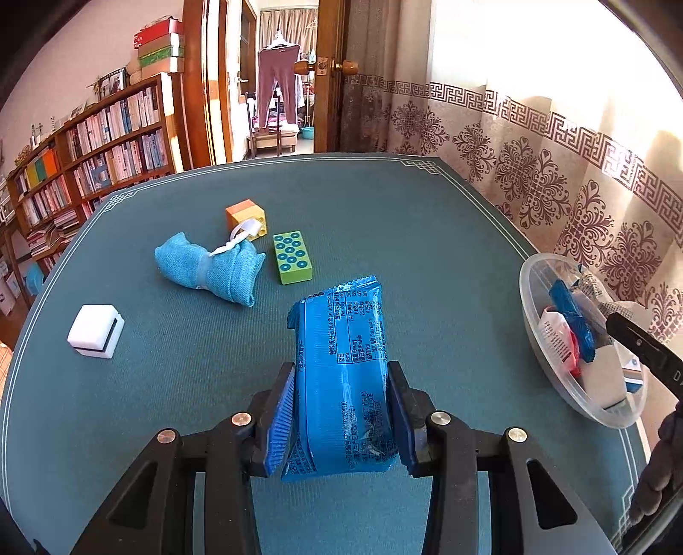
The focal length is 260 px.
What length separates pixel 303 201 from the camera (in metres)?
0.340

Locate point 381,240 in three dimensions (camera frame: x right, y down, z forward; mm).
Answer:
(43, -67, 289)

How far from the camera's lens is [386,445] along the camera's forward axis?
9.0 cm

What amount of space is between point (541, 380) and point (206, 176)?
0.575 meters

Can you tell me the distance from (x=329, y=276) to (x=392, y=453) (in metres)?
0.181

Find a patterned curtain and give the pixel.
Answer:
(555, 162)

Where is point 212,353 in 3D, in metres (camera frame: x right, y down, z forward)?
(-0.102, 0.041, 0.184)

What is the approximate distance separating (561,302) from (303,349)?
0.836 feet

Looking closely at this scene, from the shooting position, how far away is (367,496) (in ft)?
0.414

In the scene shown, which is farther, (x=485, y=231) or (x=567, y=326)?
(x=485, y=231)

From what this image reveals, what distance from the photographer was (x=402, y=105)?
69.3 centimetres

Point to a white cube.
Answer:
(95, 331)

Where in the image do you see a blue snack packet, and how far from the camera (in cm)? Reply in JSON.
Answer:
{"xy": [346, 376], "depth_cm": 10.7}

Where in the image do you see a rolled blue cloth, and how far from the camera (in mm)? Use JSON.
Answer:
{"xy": [214, 269], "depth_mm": 200}

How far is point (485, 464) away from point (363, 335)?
0.249 feet

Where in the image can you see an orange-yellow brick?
(244, 214)

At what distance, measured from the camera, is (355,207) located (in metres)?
0.336

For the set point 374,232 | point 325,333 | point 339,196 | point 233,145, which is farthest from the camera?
point 233,145

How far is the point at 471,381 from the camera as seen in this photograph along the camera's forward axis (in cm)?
18.1

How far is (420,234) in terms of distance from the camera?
0.305 metres

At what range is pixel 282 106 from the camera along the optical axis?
2085mm

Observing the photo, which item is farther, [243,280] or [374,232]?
[374,232]

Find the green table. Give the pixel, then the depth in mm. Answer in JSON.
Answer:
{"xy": [427, 239], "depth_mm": 298}
